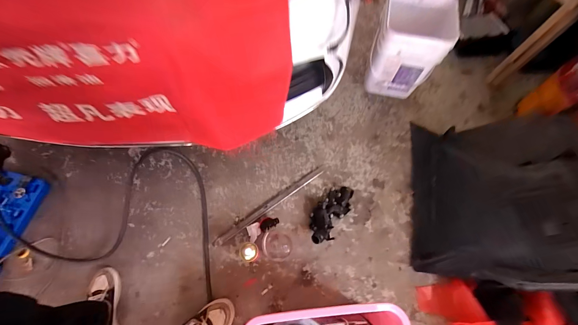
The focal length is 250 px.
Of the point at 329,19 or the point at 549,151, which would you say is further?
the point at 549,151

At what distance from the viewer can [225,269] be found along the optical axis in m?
0.990

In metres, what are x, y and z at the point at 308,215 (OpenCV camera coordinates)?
(0.084, 0.225, 1.059)

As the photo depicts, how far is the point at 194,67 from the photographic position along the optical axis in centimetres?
56.7

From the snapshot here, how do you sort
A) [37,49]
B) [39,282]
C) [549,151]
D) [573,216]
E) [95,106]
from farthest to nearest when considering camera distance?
[39,282] > [549,151] > [573,216] > [95,106] > [37,49]

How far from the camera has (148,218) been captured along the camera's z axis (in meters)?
1.057

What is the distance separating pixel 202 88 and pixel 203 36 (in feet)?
0.452

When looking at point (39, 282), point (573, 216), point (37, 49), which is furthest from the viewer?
point (39, 282)

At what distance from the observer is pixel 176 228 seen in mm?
1050

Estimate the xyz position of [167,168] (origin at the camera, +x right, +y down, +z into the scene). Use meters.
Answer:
(-0.552, 0.028, 1.139)

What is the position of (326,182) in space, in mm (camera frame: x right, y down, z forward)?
(165, 88, 1110)

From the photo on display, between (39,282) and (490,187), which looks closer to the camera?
(490,187)

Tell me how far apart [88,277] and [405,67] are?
5.132ft

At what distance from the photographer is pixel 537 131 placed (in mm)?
868

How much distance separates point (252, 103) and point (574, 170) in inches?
39.20

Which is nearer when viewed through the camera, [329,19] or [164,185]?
[329,19]

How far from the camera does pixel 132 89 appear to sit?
22.95 inches

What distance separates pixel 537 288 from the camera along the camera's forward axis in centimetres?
75.8

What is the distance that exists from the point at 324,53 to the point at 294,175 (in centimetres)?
57.3

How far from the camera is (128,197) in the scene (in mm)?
1091

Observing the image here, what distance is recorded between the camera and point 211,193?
109.7 centimetres

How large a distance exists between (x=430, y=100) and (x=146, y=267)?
1.514 m

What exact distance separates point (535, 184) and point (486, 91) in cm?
72.7
